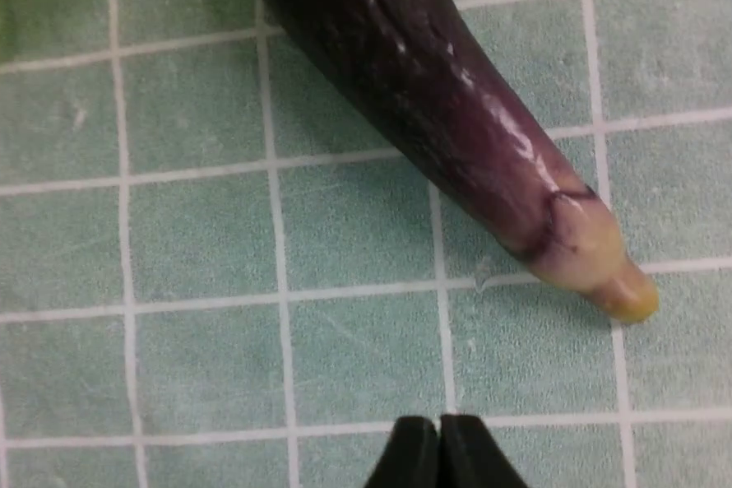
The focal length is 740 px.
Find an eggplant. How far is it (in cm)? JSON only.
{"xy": [372, 20], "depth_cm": 18.6}
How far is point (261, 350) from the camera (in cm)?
22.9
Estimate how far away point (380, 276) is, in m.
0.223
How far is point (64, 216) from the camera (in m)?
0.237
